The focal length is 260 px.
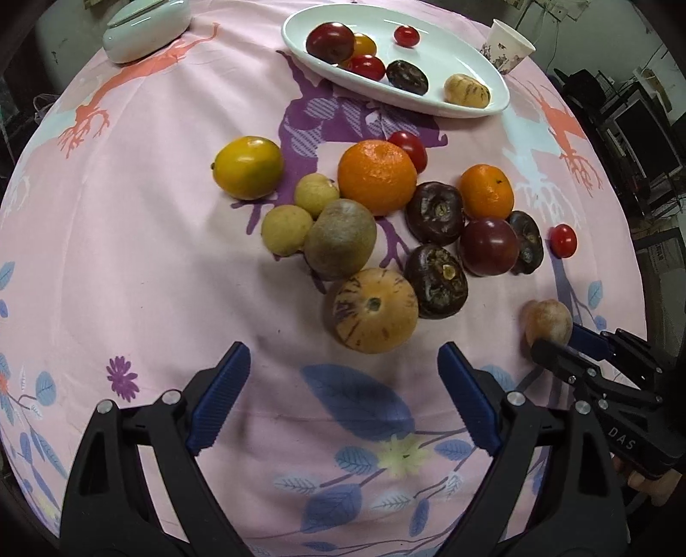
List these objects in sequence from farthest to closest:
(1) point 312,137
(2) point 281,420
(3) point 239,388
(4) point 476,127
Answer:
(4) point 476,127
(1) point 312,137
(2) point 281,420
(3) point 239,388

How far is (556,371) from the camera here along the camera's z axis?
0.117m

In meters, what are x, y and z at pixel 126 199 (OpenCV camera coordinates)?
(-0.157, -0.053, 0.138)

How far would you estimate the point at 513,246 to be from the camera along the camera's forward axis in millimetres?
137

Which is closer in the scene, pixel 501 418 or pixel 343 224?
pixel 501 418

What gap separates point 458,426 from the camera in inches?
5.37

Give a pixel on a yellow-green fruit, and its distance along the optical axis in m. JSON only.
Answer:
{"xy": [248, 166], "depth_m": 0.128}

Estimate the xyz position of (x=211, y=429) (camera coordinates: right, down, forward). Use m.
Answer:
(-0.044, 0.053, 0.069)

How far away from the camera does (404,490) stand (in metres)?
0.112

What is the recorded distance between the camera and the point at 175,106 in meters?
0.163

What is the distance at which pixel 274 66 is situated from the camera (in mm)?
190

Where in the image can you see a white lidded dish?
[146,25]

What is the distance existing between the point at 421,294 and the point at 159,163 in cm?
20.1

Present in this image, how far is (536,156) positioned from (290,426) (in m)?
0.340

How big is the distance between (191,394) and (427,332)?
12.9cm

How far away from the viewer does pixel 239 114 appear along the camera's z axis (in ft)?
0.554

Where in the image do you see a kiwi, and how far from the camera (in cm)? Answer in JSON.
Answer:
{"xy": [340, 240], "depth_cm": 12.4}

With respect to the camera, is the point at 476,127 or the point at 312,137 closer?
the point at 312,137

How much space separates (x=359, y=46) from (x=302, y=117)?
94 mm

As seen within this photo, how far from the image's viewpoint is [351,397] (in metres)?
0.134

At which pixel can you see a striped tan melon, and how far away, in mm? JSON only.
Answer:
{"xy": [370, 310], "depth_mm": 117}

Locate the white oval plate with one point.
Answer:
[428, 47]

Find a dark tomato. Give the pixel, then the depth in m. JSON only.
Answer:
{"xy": [489, 246], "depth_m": 0.138}
